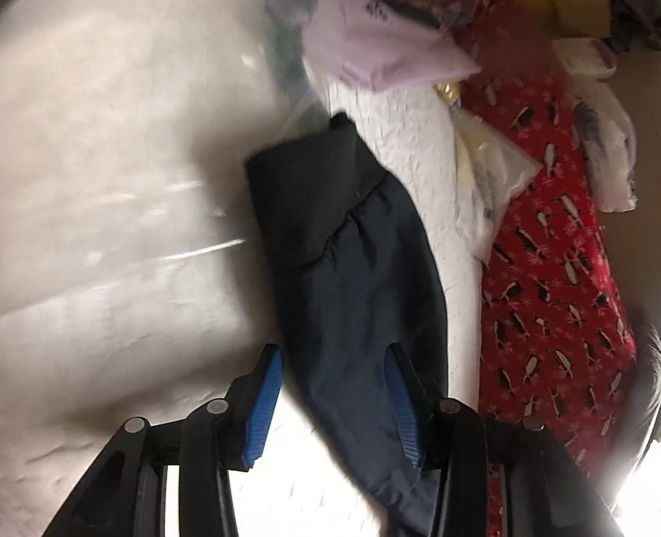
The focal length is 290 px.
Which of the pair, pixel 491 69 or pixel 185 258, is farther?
pixel 491 69

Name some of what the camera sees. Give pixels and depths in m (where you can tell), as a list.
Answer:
- ribbed cuff (310, 189): 0.115 m
- lilac folded garment (386, 57)

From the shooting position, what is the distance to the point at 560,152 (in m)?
0.286

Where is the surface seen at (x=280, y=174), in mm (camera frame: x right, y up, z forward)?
(-19, 36, 107)

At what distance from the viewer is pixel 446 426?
0.222ft

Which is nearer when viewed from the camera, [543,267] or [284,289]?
[284,289]

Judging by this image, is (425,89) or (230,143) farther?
(425,89)

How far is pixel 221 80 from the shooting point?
11.0cm

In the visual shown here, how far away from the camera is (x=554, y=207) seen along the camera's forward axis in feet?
1.010

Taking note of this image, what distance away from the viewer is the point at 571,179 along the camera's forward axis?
0.935ft

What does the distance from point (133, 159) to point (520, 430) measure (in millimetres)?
158

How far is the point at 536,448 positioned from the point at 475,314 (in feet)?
1.187

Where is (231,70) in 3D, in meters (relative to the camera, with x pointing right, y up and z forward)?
(-0.049, 0.098, 0.114)

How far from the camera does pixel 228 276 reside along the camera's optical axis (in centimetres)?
11.4

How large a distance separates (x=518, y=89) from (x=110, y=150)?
467mm

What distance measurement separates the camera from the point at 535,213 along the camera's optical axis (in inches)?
12.90

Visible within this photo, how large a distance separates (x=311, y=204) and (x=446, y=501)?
109 millimetres

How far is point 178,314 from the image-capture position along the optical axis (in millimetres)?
98
